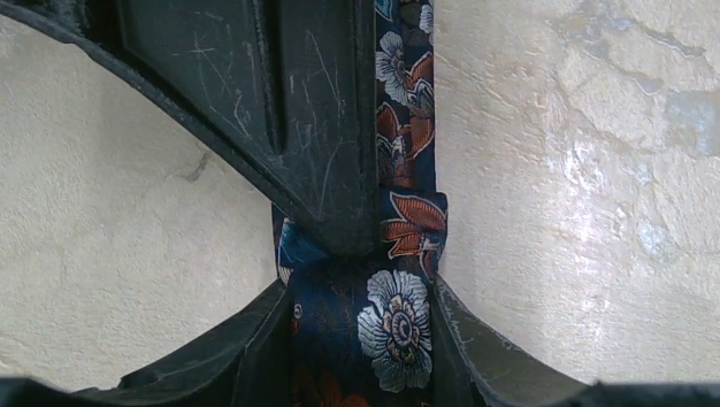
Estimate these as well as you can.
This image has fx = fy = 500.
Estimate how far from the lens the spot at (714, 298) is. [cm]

~14.7 centimetres.

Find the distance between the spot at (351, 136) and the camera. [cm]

~11.2 centimetres.

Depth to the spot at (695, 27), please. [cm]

~17.0 centimetres.

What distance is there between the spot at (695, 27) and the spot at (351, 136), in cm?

~14.4 centimetres.

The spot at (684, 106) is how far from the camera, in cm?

~16.3 centimetres.

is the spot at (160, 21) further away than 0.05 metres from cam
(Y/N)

Y.

